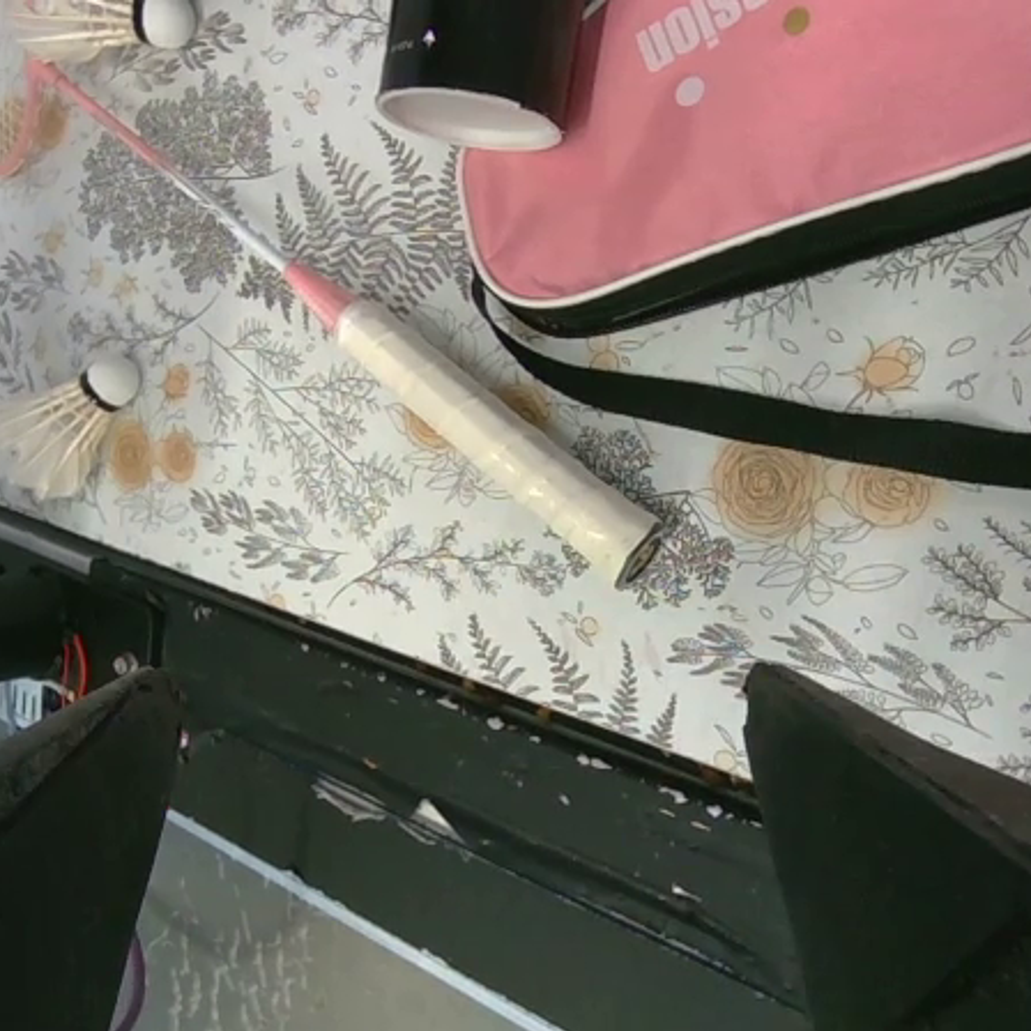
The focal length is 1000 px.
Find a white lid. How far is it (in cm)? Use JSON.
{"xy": [479, 120], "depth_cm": 34.6}
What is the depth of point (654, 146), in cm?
34.5
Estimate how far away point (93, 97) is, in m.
0.549
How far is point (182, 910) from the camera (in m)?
0.558
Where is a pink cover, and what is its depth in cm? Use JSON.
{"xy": [762, 109], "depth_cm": 32.5}
